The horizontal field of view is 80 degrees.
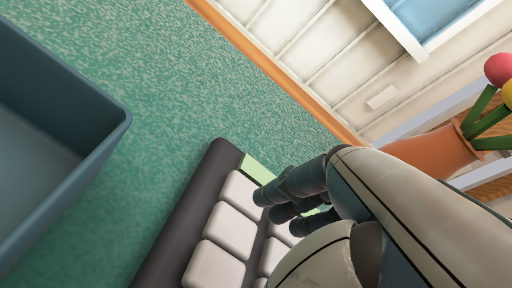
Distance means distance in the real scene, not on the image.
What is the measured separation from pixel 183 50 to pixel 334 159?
33.1 cm

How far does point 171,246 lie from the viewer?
0.759 ft

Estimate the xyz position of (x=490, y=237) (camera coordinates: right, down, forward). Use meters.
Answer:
(0.046, 0.018, 0.060)

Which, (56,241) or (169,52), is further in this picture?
(169,52)

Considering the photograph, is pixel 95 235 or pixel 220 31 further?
pixel 220 31

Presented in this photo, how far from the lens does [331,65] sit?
207.9 centimetres

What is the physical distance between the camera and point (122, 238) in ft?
0.760

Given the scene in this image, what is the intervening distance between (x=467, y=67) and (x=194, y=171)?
2.143 metres

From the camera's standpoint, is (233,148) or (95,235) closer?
(95,235)

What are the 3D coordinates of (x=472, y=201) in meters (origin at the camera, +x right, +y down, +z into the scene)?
(0.055, 0.015, 0.078)

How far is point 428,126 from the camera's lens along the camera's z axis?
7.735 feet

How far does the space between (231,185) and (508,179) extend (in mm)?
2712

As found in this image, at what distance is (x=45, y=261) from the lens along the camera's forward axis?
0.195 metres

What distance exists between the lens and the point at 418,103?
2097 millimetres

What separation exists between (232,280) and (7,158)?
0.592ft

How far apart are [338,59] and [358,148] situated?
2.069 meters

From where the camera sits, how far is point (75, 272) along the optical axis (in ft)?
0.663

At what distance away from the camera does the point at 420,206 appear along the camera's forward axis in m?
0.073

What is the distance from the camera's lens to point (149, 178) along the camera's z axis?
272mm

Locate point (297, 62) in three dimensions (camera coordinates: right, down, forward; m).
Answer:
(0.288, -0.565, 2.125)

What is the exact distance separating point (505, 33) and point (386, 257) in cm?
223.9

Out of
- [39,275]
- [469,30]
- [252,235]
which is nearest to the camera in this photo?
[39,275]

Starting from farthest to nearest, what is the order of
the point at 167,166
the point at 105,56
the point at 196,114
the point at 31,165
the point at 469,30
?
the point at 469,30 > the point at 196,114 > the point at 105,56 > the point at 167,166 > the point at 31,165
